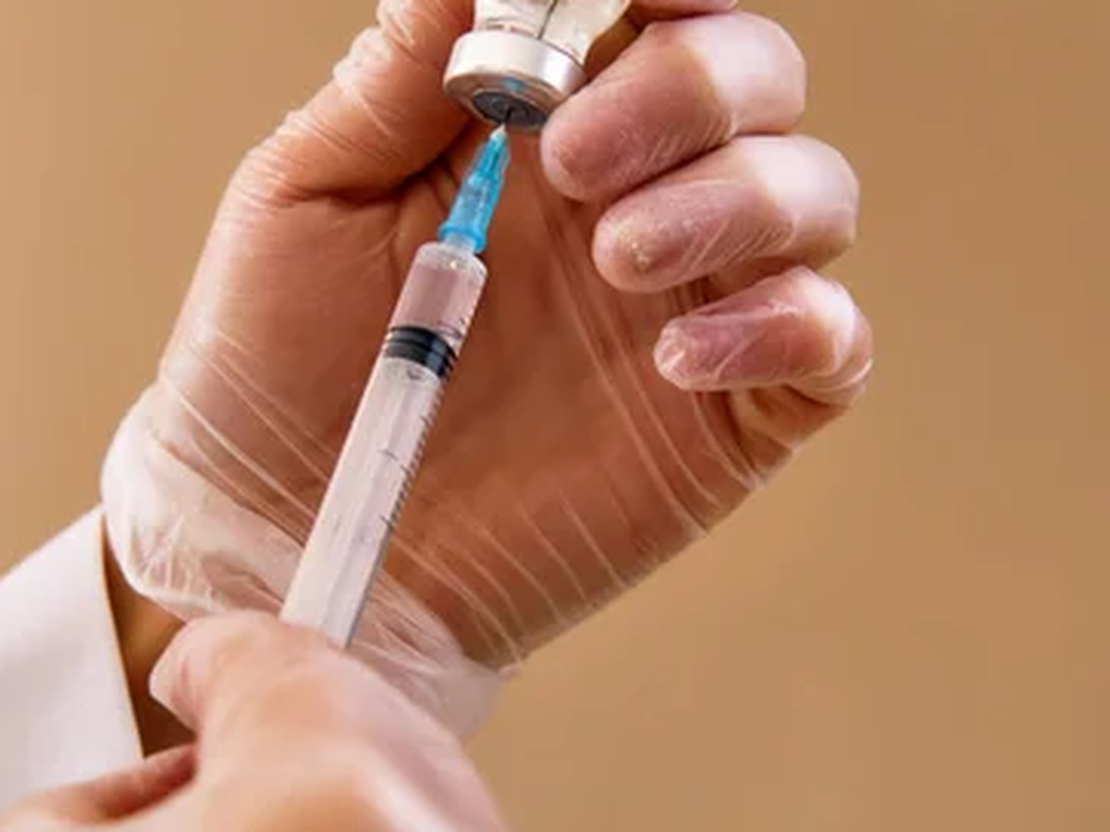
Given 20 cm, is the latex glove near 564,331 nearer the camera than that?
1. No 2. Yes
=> 1
